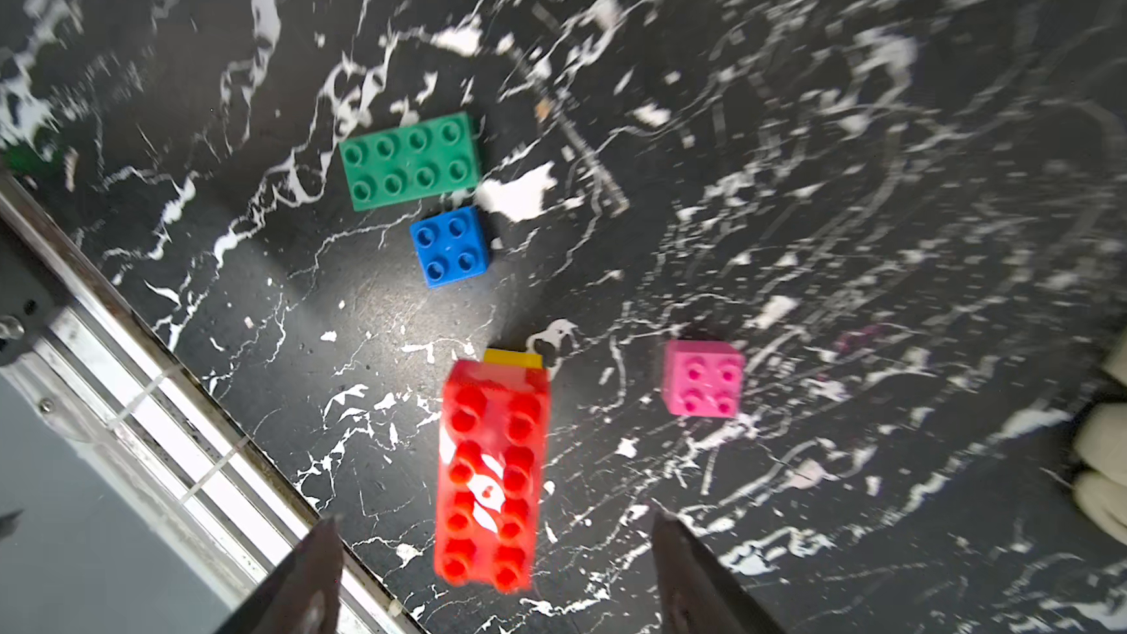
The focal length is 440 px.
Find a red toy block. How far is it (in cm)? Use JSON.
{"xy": [496, 397], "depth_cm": 12.3}
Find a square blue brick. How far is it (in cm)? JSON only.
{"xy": [449, 238], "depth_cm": 21.5}
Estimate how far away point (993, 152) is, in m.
0.205
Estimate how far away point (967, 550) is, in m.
0.250
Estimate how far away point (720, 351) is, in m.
0.217
